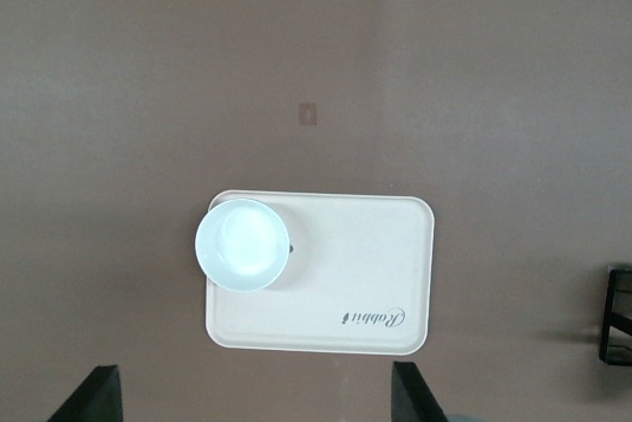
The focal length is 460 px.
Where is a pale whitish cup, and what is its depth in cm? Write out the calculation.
Location: (242, 246)
Edge pixels: (195, 245), (288, 245)
Size in pixels = 288 - 195 = 93 px
Real size ≈ 11.8 cm
Depth = focal length × real size / size in pixels = 460 × 11.8 / 93 = 58.4 cm
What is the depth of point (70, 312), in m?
0.644
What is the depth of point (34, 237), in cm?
63.8
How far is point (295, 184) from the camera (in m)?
0.623
